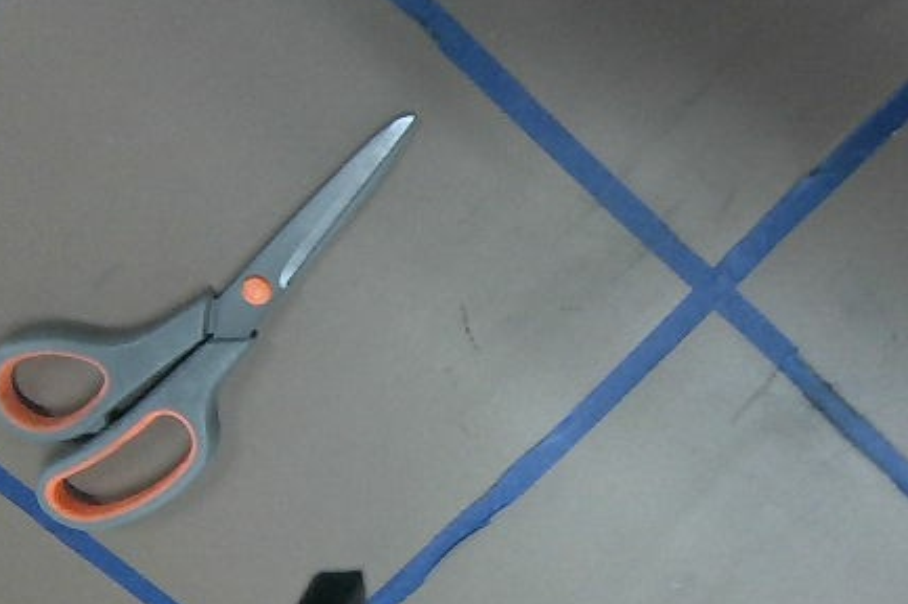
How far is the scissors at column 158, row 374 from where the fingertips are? 246 millimeters from the fingertips.
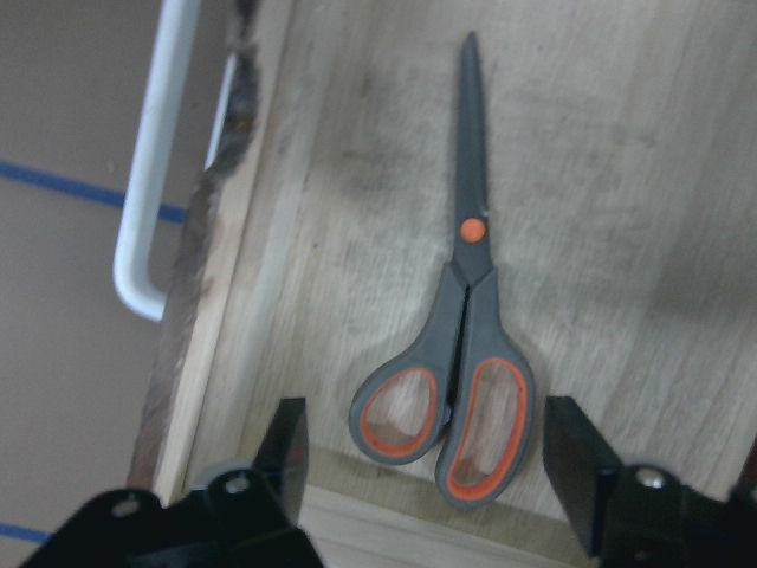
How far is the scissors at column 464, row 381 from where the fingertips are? 77 millimeters from the fingertips.
